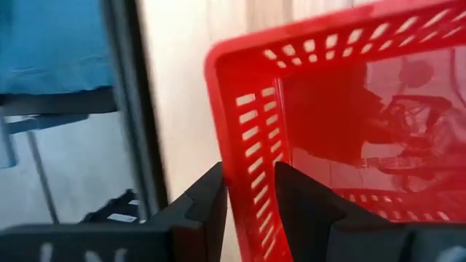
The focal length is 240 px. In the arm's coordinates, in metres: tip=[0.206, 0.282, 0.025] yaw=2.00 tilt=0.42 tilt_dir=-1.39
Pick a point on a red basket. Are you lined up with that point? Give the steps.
Red basket: at (249, 156)
Where the gripper would land: (255, 172)
Error right in the picture ≈ -0.001 m
Error up in the picture ≈ 0.010 m
Picture right, in the arm's axes = (cos(yaw), sin(yaw)) = (cos(2.00), sin(2.00)) = (-0.416, 0.909)
Picture up, in the arm's axes = (-sin(yaw), cos(yaw)) = (-0.909, -0.416)
Move = error right × picture right + error up × picture up = -0.001 × (-0.416, 0.909) + 0.010 × (-0.909, -0.416) = (-0.009, -0.005) m
Goal = tip + move = (0.206, 0.282) + (-0.009, -0.005) = (0.197, 0.277) m
Distance to move = √((-0.009)² + (-0.005)²) = 0.010 m
Lined up (within 0.02 m)? 0.010 < 0.02, so yes
